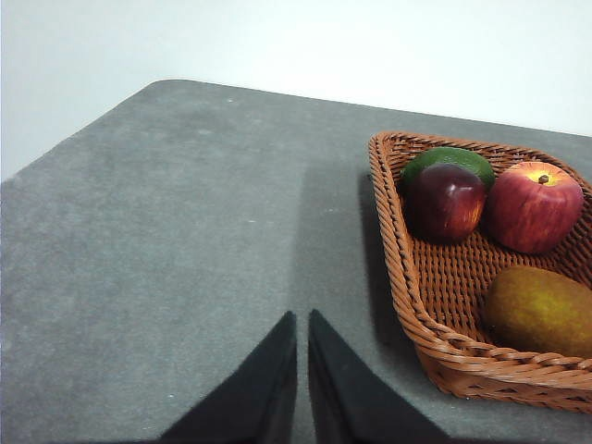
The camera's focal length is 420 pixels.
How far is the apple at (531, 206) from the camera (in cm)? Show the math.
Real span ≈ 7.8 cm
Opposite edges: (506, 245), (558, 168)
Span in pixels = √((558 − 506)² + (245 − 168)²) = 93 px
Distance = focal length × real span ÷ span in pixels = 420 × 7.8 ÷ 93 = 35.2 cm
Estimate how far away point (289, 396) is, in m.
0.101
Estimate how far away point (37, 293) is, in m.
0.270
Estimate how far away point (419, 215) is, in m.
0.358
